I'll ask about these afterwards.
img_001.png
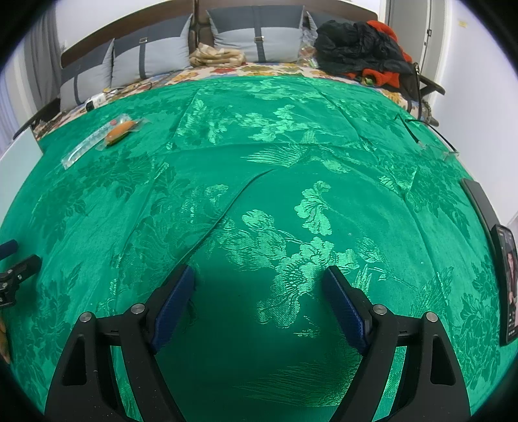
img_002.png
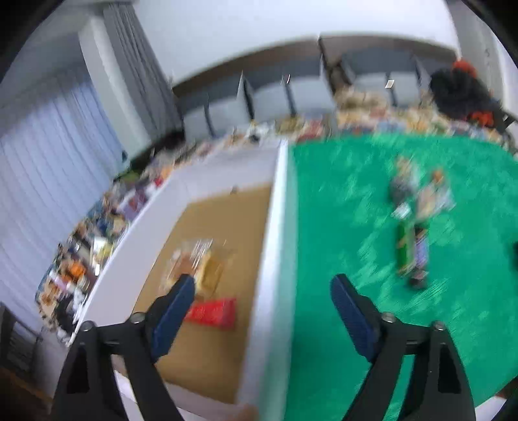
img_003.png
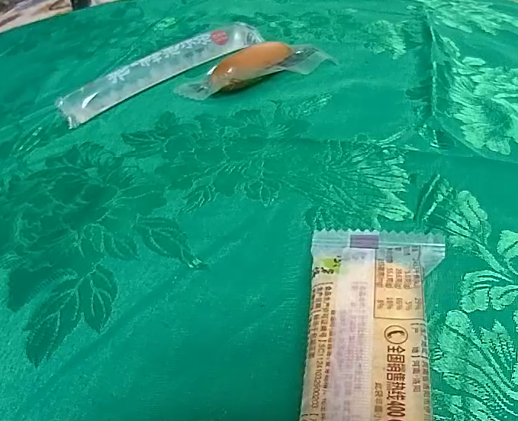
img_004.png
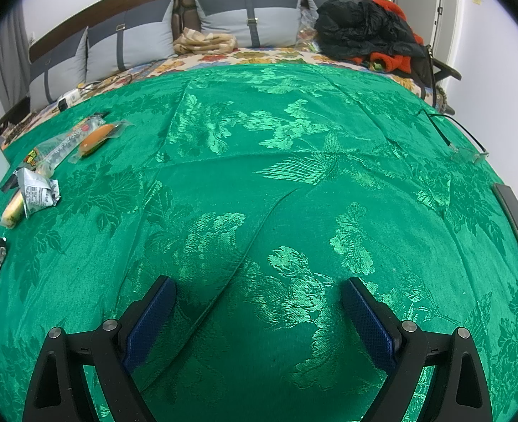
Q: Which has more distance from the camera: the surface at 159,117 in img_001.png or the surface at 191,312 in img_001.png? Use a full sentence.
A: Seen from the camera, of the surface at 191,312 in img_001.png and the surface at 159,117 in img_001.png the further one is the surface at 159,117 in img_001.png.
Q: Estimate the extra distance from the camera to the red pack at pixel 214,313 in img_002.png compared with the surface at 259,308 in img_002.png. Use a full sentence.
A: The camera's distance to the red pack at pixel 214,313 in img_002.png is greater than its distance to the surface at 259,308 in img_002.png by 8.3 cm.
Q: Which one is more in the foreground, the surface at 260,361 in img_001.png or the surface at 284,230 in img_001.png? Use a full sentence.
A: From the camera's viewpoint, the closer of the surface at 260,361 in img_001.png and the surface at 284,230 in img_001.png is the surface at 260,361 in img_001.png.
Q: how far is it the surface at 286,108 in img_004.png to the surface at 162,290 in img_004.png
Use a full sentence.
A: From the surface at 286,108 in img_004.png to the surface at 162,290 in img_004.png it is 24.1 cm.
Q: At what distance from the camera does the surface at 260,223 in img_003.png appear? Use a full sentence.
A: Along the camera's viewing axis, the surface at 260,223 in img_003.png is 18.3 cm out.
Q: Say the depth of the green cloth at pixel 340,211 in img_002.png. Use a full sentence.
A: The image puts the green cloth at pixel 340,211 in img_002.png at a depth of 35.6 cm.
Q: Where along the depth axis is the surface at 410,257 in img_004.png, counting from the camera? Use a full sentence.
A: As far as I can tell, the surface at 410,257 in img_004.png is 12.4 cm from the camera.
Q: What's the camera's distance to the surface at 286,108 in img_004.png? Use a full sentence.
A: In camera coordinates, the surface at 286,108 in img_004.png has a depth of 25.1 cm.
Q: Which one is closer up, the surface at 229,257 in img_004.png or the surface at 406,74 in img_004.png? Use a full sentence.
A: Out of the surface at 229,257 in img_004.png and the surface at 406,74 in img_004.png, closest to the camera is the surface at 229,257 in img_004.png.
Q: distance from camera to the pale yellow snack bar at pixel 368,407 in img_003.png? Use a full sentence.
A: Measured from the camera, the pale yellow snack bar at pixel 368,407 in img_003.png is 11.2 cm away.
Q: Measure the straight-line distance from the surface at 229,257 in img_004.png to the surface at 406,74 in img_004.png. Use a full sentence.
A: Taking depth into account, the surface at 229,257 in img_004.png and the surface at 406,74 in img_004.png are 117.4 cm apart.
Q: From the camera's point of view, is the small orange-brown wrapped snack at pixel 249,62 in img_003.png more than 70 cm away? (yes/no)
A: no
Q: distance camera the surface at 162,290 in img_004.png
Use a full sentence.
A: The camera sees the surface at 162,290 in img_004.png at a depth of 9.5 cm.
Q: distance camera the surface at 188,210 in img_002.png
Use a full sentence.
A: The camera is separated from the surface at 188,210 in img_002.png by 52.3 cm.
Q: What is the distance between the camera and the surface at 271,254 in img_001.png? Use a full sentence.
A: The surface at 271,254 in img_001.png has a depth from the camera of 13.2 cm.
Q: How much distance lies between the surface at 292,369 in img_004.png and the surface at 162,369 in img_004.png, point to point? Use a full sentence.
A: The actual distance between the surface at 292,369 in img_004.png and the surface at 162,369 in img_004.png is close to 6.7 cm.
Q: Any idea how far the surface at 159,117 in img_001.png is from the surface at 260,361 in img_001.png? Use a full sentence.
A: From the surface at 159,117 in img_001.png to the surface at 260,361 in img_001.png it is 34.5 cm.
